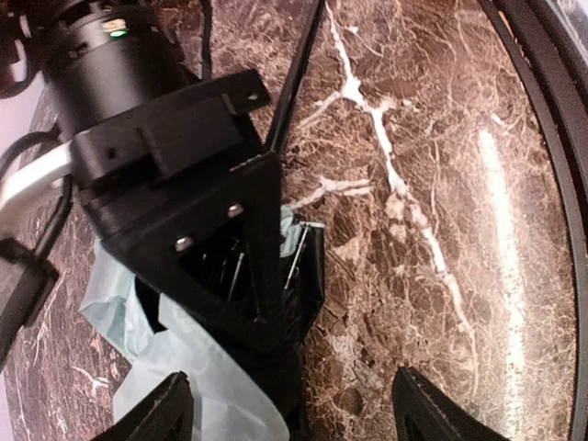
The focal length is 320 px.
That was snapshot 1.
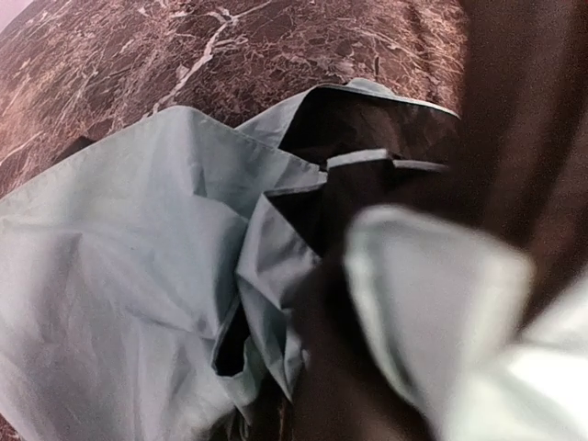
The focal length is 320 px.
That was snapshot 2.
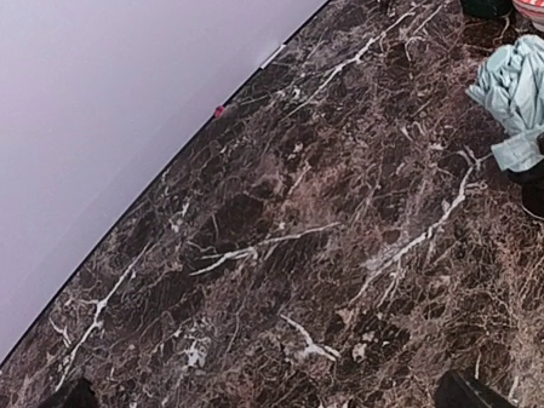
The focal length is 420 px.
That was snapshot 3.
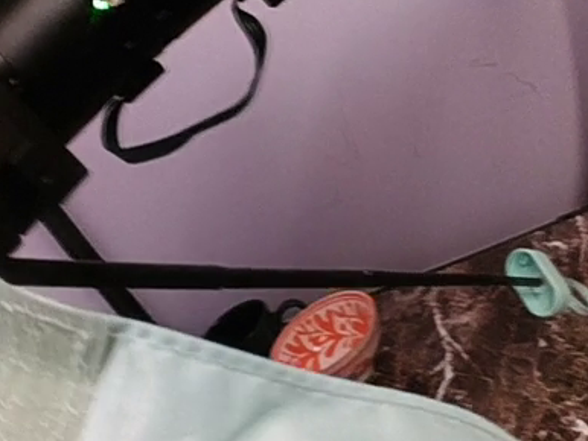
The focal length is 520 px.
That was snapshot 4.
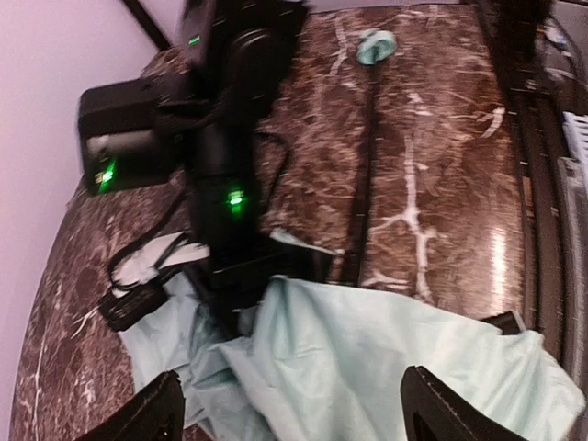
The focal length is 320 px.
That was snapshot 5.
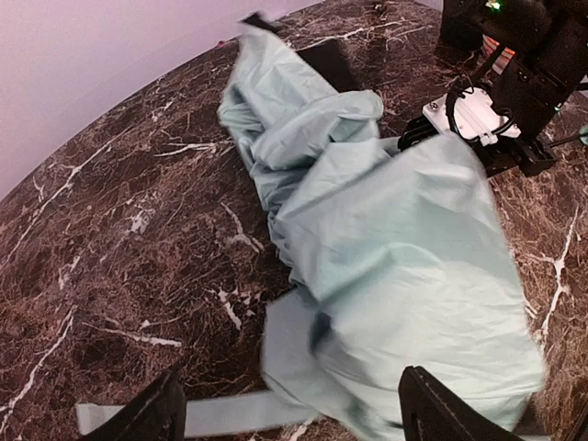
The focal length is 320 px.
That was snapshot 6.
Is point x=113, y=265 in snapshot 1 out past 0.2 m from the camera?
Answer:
No
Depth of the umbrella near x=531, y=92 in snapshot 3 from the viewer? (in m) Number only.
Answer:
0.234
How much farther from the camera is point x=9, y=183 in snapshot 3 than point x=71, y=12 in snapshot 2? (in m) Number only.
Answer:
0.228
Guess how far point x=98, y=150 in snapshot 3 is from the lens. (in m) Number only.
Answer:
0.528
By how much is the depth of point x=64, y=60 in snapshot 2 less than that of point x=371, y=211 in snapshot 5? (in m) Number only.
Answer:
0.113
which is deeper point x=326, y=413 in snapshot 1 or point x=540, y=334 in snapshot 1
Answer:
point x=326, y=413 in snapshot 1
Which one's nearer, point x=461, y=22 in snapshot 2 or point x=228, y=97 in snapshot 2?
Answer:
point x=228, y=97 in snapshot 2
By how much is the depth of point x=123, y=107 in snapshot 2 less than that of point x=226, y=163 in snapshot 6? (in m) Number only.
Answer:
0.181
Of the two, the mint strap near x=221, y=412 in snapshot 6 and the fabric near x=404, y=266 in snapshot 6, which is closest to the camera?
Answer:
fabric
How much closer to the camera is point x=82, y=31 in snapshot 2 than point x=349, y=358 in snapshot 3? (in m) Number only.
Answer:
0.119
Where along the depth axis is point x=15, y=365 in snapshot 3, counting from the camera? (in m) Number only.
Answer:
0.473
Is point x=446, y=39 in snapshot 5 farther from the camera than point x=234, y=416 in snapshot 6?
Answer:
Yes
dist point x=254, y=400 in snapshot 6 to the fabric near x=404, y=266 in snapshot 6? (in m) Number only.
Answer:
0.159
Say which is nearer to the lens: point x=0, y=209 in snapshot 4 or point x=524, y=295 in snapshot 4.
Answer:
point x=0, y=209 in snapshot 4
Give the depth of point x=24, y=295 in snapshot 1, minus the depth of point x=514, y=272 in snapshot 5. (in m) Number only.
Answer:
-0.151
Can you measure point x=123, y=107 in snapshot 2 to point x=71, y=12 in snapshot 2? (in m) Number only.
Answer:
0.210
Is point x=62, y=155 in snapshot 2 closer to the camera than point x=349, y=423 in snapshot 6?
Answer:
Yes
